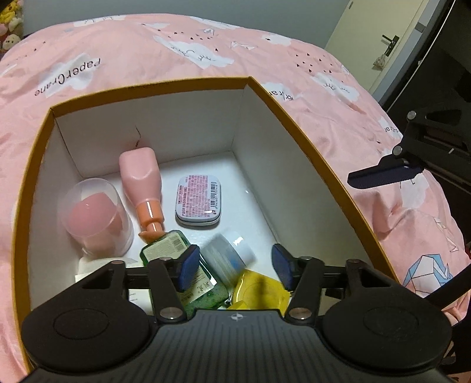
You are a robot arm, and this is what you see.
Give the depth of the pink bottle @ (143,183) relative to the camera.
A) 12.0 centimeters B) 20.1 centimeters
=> B
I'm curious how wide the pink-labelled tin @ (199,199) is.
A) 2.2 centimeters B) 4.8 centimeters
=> B
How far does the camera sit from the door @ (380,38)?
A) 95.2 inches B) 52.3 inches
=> B
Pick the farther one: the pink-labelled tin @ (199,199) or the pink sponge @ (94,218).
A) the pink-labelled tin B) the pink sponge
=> A
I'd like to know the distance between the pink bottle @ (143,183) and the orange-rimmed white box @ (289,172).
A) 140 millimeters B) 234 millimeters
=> A
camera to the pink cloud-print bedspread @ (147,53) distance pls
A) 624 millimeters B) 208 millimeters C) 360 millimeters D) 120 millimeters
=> C
